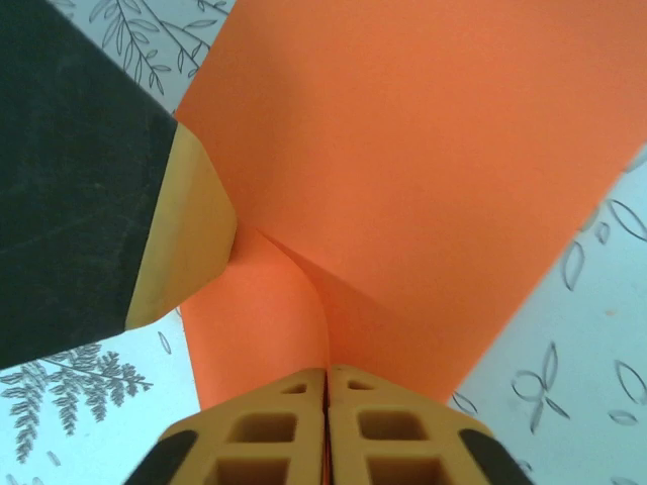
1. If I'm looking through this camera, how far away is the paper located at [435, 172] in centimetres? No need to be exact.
9 centimetres.
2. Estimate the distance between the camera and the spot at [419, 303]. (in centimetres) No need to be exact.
9 centimetres.
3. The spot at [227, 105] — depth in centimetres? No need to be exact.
10 centimetres.
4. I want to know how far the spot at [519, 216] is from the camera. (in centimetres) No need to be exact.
9 centimetres.
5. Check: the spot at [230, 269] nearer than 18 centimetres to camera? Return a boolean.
True
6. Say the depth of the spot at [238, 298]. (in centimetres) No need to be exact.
10 centimetres.
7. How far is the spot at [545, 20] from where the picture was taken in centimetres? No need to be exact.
8 centimetres.
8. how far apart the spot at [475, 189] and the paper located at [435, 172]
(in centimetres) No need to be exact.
1 centimetre.
